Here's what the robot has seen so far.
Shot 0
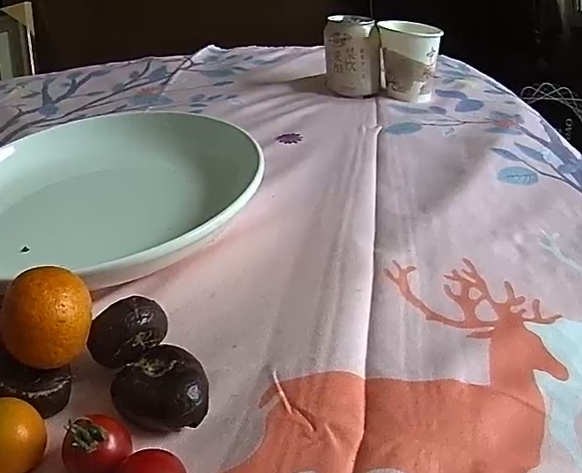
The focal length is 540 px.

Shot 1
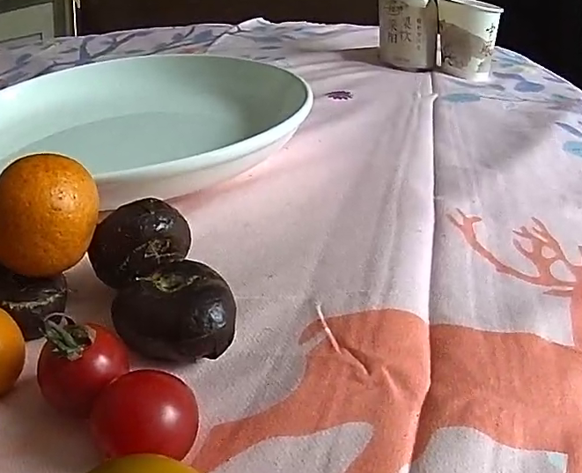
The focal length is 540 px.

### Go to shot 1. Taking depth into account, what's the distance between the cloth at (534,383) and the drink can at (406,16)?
About 470 millimeters

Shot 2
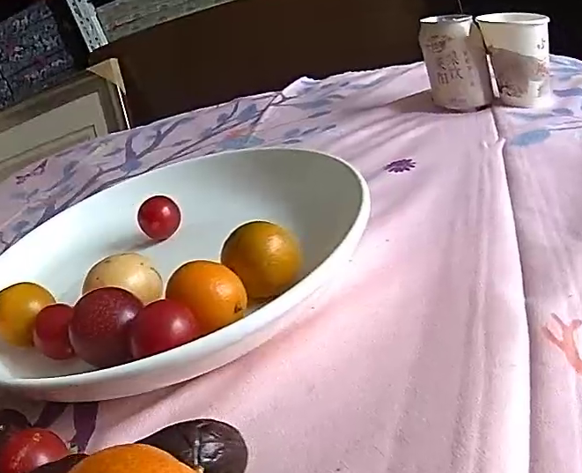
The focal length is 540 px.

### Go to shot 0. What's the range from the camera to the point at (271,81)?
About 672 millimeters

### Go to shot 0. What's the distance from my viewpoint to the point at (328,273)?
About 321 millimeters

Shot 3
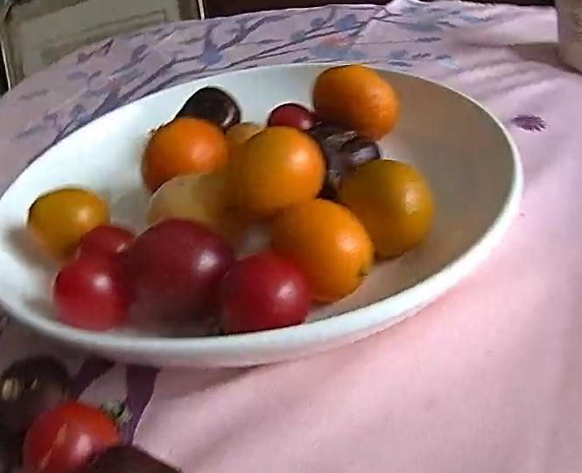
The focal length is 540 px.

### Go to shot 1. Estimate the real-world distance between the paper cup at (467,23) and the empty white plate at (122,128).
About 378 millimeters

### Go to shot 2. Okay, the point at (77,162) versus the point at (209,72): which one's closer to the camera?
The point at (77,162)

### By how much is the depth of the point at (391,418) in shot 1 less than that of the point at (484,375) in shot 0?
96 millimeters

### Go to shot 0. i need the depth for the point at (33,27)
About 1269 millimeters

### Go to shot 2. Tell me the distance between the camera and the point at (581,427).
About 164 millimeters

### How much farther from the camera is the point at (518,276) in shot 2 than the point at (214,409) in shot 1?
92 millimeters

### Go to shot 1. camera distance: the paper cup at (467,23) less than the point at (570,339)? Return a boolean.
False

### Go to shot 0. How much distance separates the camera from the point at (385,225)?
About 369 millimeters

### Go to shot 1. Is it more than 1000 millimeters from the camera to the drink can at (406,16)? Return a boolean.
False

